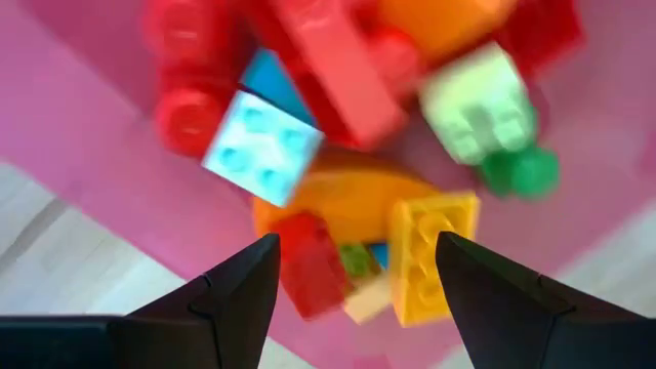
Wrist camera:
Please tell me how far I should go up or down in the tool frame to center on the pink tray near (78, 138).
2.4 centimetres up.

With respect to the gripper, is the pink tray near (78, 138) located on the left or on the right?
Left.

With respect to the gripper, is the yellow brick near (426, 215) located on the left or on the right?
Right.

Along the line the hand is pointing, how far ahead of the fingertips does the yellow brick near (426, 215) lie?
3.1 centimetres.

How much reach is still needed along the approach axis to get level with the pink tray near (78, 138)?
5.4 centimetres.

